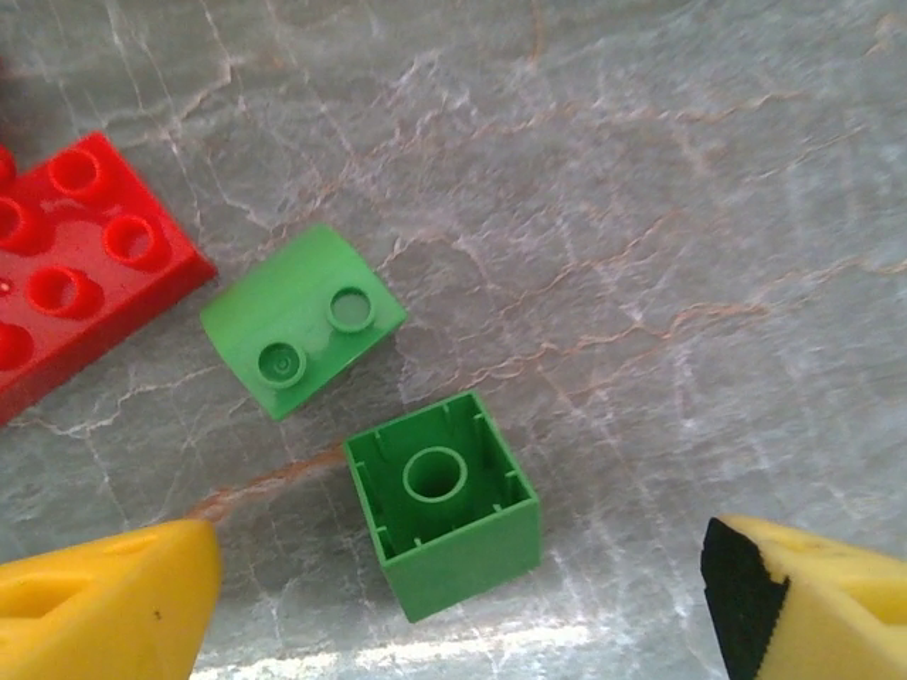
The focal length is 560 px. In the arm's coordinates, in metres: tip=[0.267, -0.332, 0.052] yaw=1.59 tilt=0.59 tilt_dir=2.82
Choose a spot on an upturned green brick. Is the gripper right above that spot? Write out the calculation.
Upturned green brick: pixel (447, 522)
Spot straight below the gripper: (442, 534)
Error right in the image ~ 0.002 m
Error up in the image ~ 0.000 m
Image right, in the arm's axes = (cos(yaw), sin(yaw)) = (cos(1.59), sin(1.59)) = (-0.019, 1.000)
Image up, in the arm's axes = (-sin(yaw), cos(yaw)) = (-1.000, -0.019)
Move = error right * image right + error up * image up = 0.002 * (-0.019, 1.000) + 0.000 * (-1.000, -0.019) = (0.000, 0.002) m
Target = tip + move = (0.267, -0.332) + (0.000, 0.002) = (0.267, -0.330) m
Length of the move = sqrt(0.000**2 + 0.002**2) = 0.002 m
Lined up (within 0.02 m)? 0.002 < 0.02, so yes
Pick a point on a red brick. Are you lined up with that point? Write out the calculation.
Red brick: pixel (71, 271)
Spot straight below the gripper: (442, 534)
Error right in the image ~ -0.067 m
Error up in the image ~ 0.049 m
Image right, in the arm's axes = (cos(yaw), sin(yaw)) = (cos(1.59), sin(1.59)) = (-0.019, 1.000)
Image up, in the arm's axes = (-sin(yaw), cos(yaw)) = (-1.000, -0.019)
Move = error right * image right + error up * image up = -0.067 * (-0.019, 1.000) + 0.049 * (-1.000, -0.019) = (-0.048, -0.068) m
Target = tip + move = (0.267, -0.332) + (-0.048, -0.068) = (0.219, -0.400) m
Length of the move = sqrt((-0.048)**2 + (-0.068)**2) = 0.083 m
Lined up (within 0.02 m)? 0.083 >= 0.02, so no
